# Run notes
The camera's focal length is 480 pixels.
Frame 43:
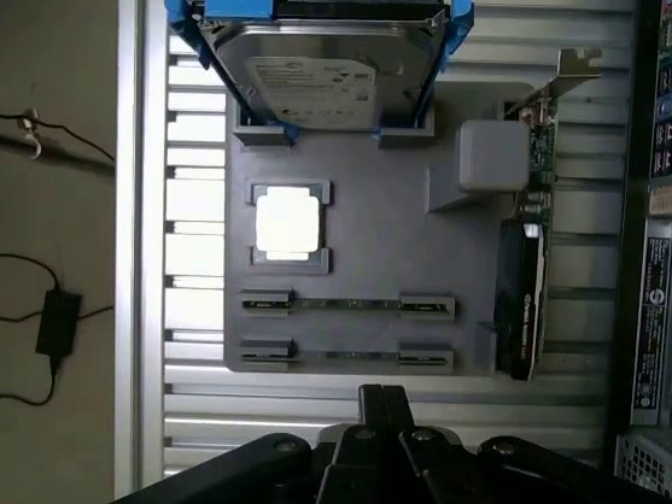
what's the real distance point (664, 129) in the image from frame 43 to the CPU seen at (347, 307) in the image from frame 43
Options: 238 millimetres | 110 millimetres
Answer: 238 millimetres
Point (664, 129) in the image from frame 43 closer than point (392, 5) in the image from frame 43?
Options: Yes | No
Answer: No
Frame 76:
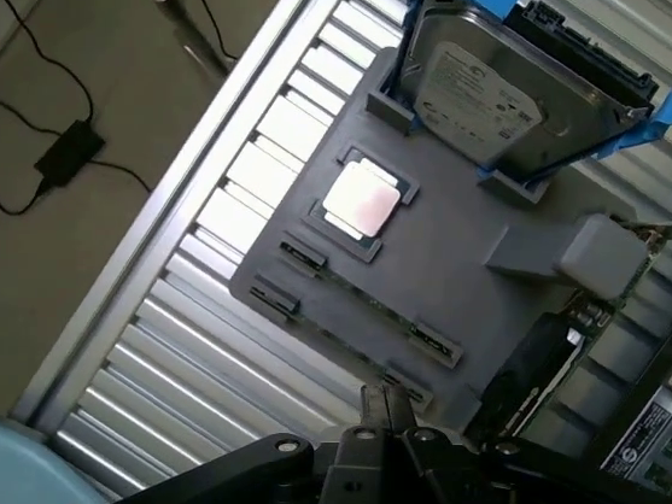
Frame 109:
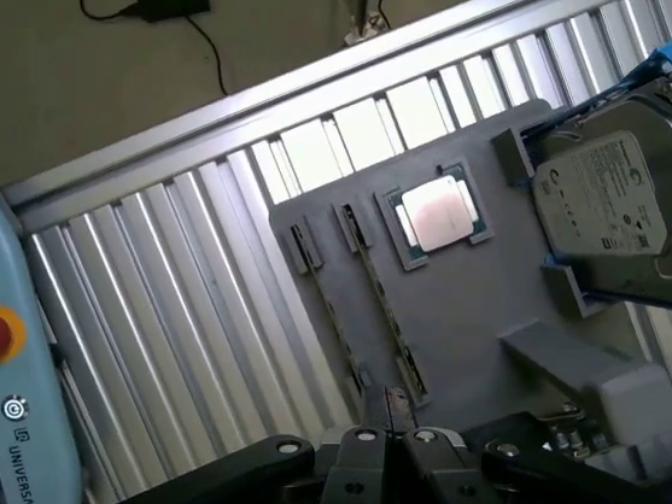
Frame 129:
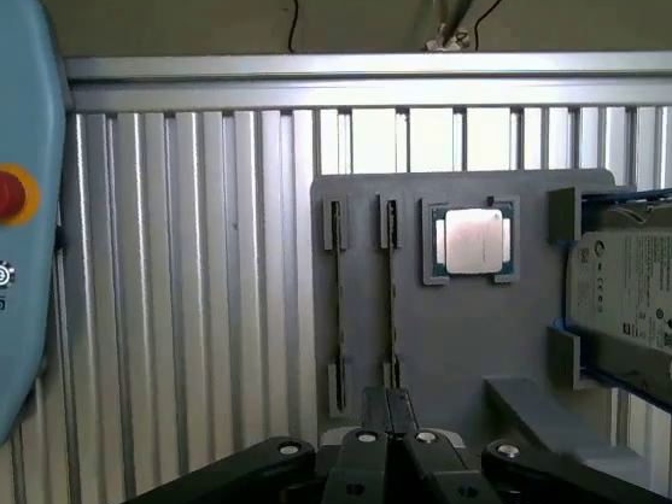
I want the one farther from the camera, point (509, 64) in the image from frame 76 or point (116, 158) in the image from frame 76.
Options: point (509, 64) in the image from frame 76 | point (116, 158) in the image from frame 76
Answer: point (116, 158) in the image from frame 76
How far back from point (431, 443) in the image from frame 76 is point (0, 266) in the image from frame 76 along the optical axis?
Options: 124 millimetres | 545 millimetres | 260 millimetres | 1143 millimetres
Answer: 1143 millimetres
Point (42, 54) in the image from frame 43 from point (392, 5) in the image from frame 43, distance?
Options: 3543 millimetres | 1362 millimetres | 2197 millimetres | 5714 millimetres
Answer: 1362 millimetres
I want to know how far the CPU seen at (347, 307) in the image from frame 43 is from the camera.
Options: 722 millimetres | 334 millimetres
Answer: 334 millimetres
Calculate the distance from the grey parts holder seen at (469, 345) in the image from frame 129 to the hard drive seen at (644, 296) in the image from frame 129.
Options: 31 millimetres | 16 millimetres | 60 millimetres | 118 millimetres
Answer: 118 millimetres
